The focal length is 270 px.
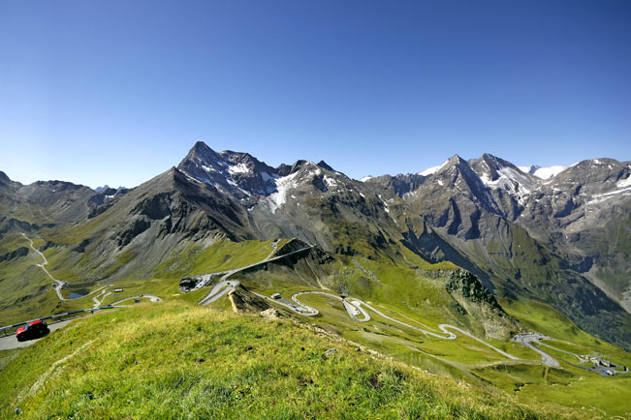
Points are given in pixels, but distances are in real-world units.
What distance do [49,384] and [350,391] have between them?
1444 cm

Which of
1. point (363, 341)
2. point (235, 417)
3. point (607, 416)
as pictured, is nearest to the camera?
point (235, 417)

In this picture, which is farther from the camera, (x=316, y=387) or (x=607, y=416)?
(x=607, y=416)

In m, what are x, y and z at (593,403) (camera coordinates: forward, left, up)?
(55.00, -55.65, -38.68)

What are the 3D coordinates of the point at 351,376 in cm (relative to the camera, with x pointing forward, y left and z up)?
(1308, -171, -795)

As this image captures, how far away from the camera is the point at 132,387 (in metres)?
12.0

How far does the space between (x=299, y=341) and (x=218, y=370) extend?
5961mm

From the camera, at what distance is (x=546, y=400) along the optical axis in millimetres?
49031

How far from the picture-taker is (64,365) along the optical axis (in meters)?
16.3

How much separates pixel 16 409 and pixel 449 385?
19.8 meters

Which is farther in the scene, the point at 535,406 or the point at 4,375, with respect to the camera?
the point at 4,375

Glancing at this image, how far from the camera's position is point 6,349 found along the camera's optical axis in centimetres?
3098

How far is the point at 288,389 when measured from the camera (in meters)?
11.9

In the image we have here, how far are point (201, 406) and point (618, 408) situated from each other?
79.0 m

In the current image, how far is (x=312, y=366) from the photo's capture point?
14.2 m

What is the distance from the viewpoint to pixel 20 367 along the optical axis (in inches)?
865

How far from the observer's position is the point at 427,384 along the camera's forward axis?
41.9ft

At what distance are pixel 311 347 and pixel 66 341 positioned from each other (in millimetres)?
20489

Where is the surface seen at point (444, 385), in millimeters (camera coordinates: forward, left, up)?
(13320, -6245, -8523)

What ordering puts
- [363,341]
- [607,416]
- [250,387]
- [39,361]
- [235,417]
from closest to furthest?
[235,417] < [250,387] < [607,416] < [39,361] < [363,341]

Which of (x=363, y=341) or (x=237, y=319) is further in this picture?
(x=363, y=341)

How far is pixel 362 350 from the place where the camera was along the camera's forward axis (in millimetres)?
20047

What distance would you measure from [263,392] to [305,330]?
35.7 feet
